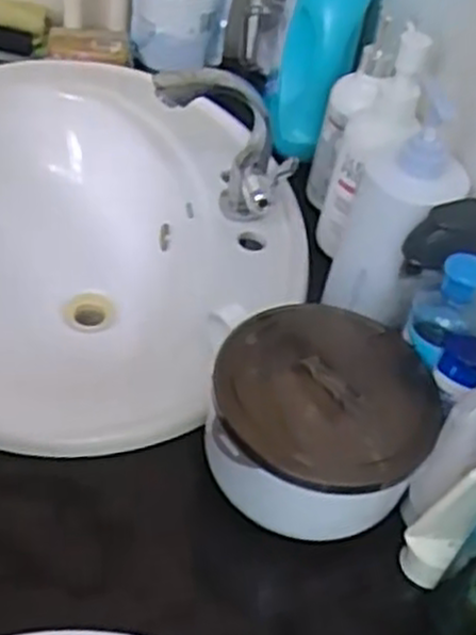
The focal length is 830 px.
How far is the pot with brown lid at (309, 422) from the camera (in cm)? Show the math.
Edge pixels: (205, 422), (444, 422)
Real size ~ 17.1 cm
Size in pixels = 444 - 205 = 239 px
Distance = focal length * real size / size in pixels = 830 * 17.1 / 239 = 59.4 cm
